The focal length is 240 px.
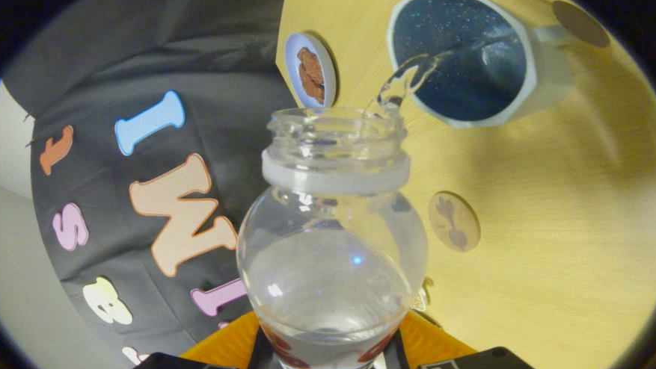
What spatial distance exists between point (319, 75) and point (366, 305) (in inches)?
17.05

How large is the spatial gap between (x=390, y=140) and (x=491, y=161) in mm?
186

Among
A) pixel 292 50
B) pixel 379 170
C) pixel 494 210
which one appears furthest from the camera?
pixel 292 50

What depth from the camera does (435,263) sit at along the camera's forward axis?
35.0 cm

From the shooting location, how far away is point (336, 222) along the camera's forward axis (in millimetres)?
68

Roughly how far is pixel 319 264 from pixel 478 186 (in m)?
0.223

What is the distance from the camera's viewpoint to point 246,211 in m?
0.716

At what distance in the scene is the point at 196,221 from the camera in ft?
2.230

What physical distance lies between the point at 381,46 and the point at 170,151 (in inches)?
28.41

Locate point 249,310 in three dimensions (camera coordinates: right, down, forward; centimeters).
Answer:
(-26.5, 46.9, 67.9)

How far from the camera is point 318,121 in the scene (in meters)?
0.064

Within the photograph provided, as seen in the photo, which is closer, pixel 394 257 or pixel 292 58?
pixel 394 257

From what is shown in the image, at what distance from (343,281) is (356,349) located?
0.040 metres

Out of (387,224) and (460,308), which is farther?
(460,308)

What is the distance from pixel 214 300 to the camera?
2.165ft

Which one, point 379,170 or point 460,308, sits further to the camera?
point 460,308

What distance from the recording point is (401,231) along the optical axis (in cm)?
7.4

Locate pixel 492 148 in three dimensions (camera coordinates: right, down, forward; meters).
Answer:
(0.150, -0.043, 0.187)

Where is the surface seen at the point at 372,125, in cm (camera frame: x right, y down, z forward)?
(1.2, -1.9, 6.5)

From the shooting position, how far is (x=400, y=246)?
7.2 cm

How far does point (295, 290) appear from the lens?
0.217 feet

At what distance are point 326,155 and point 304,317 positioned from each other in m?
0.056

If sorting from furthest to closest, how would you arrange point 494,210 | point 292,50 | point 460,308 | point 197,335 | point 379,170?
point 197,335
point 292,50
point 460,308
point 494,210
point 379,170
